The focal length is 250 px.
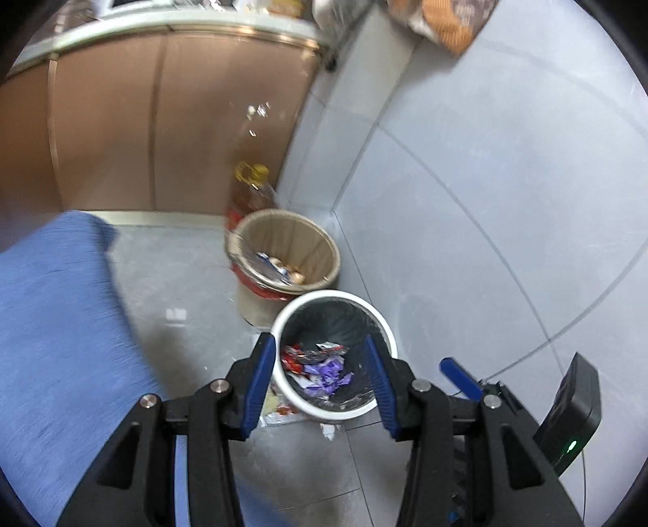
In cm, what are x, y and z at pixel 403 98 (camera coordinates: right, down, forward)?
(18.6, -39.2, 43.5)

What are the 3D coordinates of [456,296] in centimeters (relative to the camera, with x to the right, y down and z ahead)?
(21.2, 3.6, 34.5)

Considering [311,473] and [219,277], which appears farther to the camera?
[219,277]

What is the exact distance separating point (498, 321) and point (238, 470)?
0.634m

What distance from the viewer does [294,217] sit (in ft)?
2.280

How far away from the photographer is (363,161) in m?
0.594

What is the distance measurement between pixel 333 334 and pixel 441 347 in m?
0.271

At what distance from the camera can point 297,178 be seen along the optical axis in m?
0.647

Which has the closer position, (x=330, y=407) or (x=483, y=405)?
(x=483, y=405)

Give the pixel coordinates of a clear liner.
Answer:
(324, 247)

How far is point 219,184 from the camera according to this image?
0.754m

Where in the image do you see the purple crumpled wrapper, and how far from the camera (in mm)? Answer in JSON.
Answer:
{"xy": [326, 375], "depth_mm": 513}

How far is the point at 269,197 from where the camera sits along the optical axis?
2.431 feet

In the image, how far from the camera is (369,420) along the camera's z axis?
56.6 centimetres

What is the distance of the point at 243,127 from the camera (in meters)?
0.621

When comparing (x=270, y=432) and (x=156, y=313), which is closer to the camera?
(x=270, y=432)

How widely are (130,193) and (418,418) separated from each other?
0.975m

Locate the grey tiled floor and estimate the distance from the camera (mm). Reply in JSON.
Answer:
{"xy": [287, 451], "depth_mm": 519}

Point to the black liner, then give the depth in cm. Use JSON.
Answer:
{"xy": [344, 323], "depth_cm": 53.8}

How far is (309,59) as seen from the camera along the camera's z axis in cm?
49.3

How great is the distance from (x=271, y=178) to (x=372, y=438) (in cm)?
85.2
